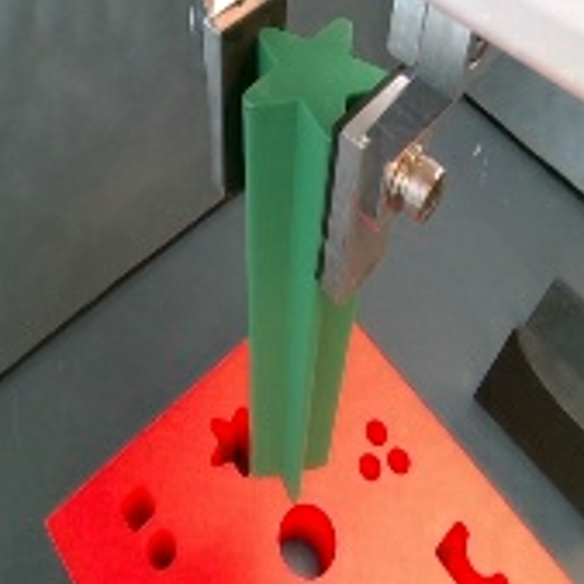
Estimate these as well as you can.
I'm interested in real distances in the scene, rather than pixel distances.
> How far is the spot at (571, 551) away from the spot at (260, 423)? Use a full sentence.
The vector from the spot at (571, 551) to the spot at (260, 423) has a length of 11.8 in.
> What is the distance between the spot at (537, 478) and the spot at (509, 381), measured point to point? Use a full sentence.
The actual distance between the spot at (537, 478) and the spot at (509, 381) is close to 2.5 in.
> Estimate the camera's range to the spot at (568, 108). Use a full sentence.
The estimated depth of the spot at (568, 108) from the camera is 22.1 in.
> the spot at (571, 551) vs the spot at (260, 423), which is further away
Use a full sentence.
As for the spot at (571, 551) and the spot at (260, 423), the farther away is the spot at (571, 551).
